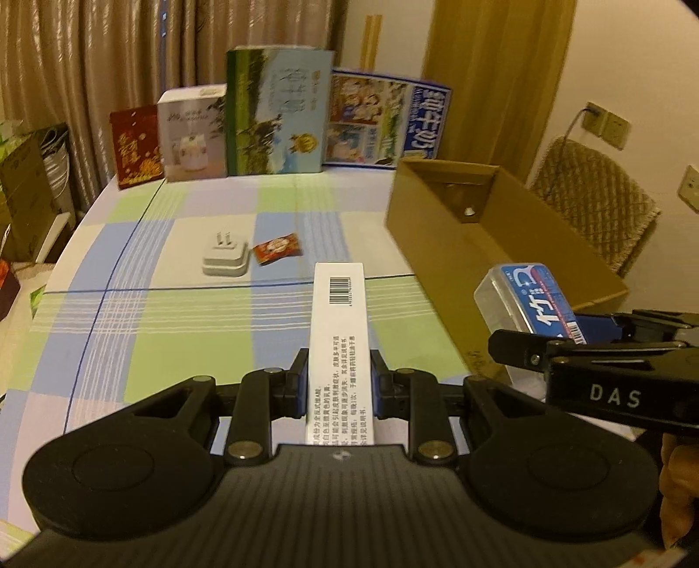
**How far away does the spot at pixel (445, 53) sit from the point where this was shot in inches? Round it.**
That's 25in.

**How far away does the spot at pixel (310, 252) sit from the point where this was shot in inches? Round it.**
That's 19in.

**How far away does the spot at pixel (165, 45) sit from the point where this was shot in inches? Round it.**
That's 38in.

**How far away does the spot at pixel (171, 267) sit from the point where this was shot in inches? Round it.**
That's 17in.

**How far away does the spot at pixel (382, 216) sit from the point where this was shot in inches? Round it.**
That's 23in.

